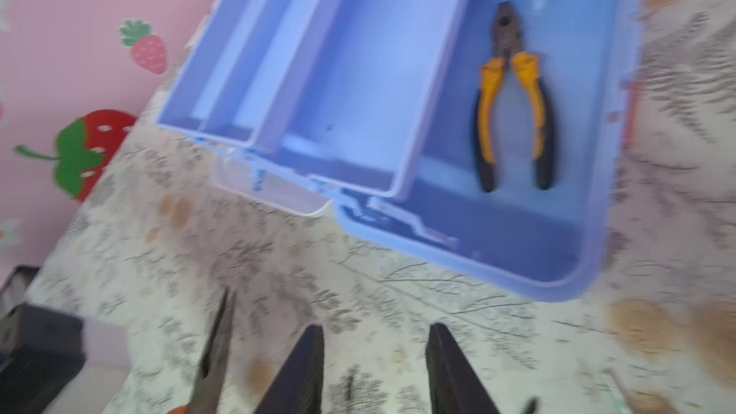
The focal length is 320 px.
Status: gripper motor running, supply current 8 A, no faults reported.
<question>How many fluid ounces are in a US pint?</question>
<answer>There are 16 US fluid ounces in a US pint.</answer>
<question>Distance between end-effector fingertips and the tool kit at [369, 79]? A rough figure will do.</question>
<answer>7 inches</answer>
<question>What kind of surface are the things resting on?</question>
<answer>They are on a pale surface with a printed pattern of leaves and plants.</answer>
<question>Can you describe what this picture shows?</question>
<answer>An open blue plastic box with compartments holds pliers with orange and black handles, on a pale leaf-patterned surface with dark gripper fingers at the bottom edge.</answer>
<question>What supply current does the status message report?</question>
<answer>8 A</answer>
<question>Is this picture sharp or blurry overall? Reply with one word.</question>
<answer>Blurry</answer>
